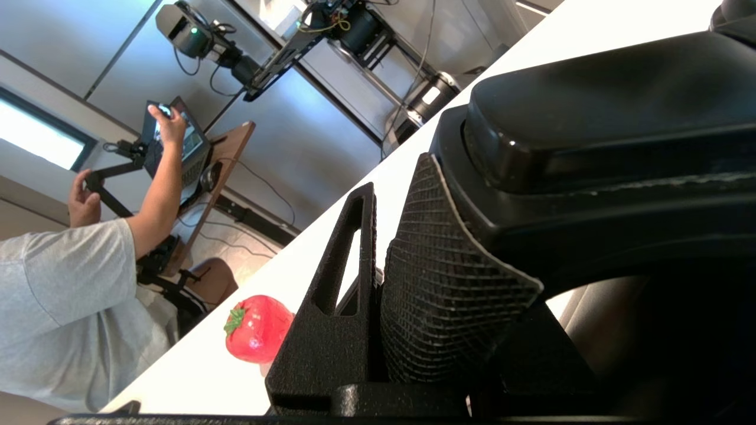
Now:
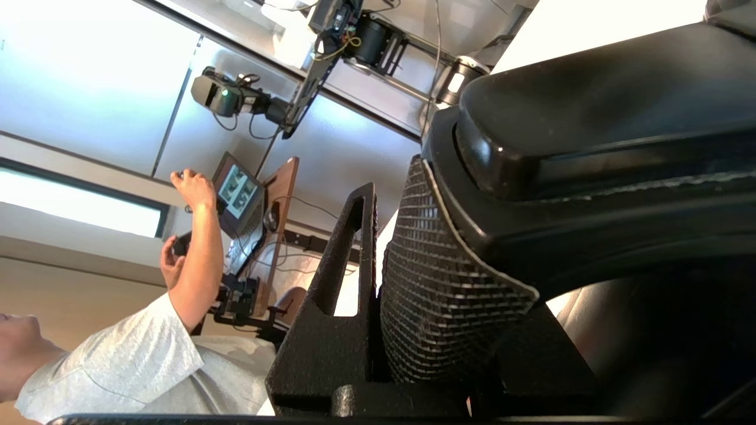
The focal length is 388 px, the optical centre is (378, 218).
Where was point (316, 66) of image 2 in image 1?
[298, 37]
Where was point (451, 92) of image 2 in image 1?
[424, 103]
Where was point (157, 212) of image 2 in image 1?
[79, 145]
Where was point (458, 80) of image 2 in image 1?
[434, 93]
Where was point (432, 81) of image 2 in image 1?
[408, 88]
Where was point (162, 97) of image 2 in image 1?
[120, 17]
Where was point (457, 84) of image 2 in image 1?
[432, 96]
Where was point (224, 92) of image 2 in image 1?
[194, 30]
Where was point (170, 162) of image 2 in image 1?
[111, 88]
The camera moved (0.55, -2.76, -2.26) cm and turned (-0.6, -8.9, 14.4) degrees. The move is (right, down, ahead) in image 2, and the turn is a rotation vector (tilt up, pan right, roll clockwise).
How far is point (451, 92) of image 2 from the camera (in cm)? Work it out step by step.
Same point in image 1: (424, 103)
Lens distortion: small
Corrected for the turn = (424, 103) rotated by (0.6, 8.9, -14.4) degrees = (454, 80)
Parallax in y = 80 - 92 = -12 px
Pixels from centre = 80 - 218 = -138 px
Depth = (focal length · move down - pixels from centre · move ahead) / parallax = (388 · (-2.76) - (-138) · (-2.26)) / (-12) = (-1070.88 - 311.88) / (-12) = -1382.76 / (-12) = 115.2 cm
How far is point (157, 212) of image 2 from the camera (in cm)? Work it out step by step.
Same point in image 1: (79, 145)
Lens distortion: small
Corrected for the turn = (79, 145) rotated by (0.6, 8.9, -14.4) degrees = (157, 210)
Parallax in y = 210 - 212 = -2 px, too small to triangulate
Depth ≈ 362.1 cm
